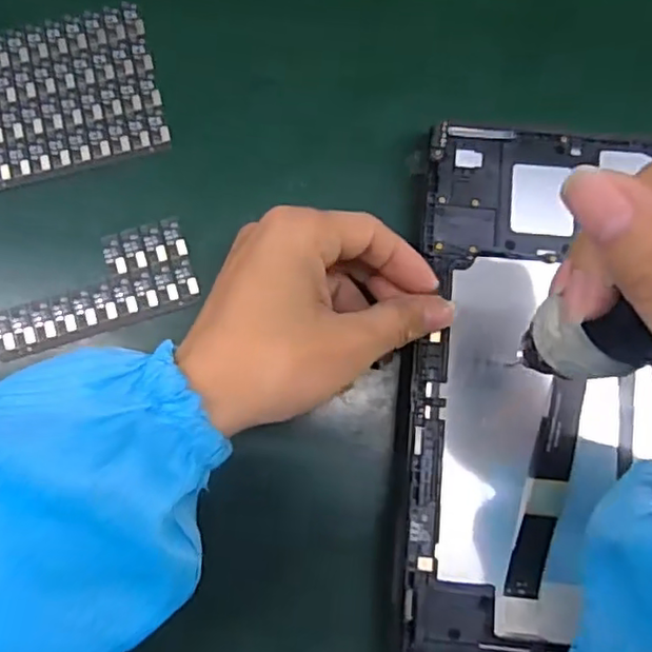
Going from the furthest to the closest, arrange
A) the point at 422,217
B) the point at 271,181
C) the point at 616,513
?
the point at 271,181 > the point at 422,217 > the point at 616,513

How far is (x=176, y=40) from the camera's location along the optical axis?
32.7 cm

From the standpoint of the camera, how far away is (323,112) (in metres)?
0.341

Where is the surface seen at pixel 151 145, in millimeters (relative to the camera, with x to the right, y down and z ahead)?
(-88, -90, 317)

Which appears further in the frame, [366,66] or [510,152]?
[366,66]

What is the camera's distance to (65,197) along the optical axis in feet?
1.018

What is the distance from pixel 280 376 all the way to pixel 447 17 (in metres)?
0.229

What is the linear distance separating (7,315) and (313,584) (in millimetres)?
193

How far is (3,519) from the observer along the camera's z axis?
200 mm

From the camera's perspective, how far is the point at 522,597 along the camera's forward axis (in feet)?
0.912

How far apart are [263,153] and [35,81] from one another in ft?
0.398

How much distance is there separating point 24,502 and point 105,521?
2.8cm

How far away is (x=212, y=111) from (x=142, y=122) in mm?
35

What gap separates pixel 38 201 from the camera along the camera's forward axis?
30.8 centimetres

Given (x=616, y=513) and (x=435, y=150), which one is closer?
(x=616, y=513)

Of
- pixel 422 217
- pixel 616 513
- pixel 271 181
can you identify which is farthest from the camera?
pixel 271 181

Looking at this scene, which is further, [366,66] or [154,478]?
[366,66]

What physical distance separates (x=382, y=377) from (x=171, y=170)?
0.145 metres

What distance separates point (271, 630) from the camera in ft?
0.982

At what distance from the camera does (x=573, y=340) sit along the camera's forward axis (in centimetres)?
21.5

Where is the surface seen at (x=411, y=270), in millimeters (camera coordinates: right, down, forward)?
(35, -24, 279)

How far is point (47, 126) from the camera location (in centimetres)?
31.2

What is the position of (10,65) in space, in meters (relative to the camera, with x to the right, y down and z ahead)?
(-0.161, -0.133, 0.315)
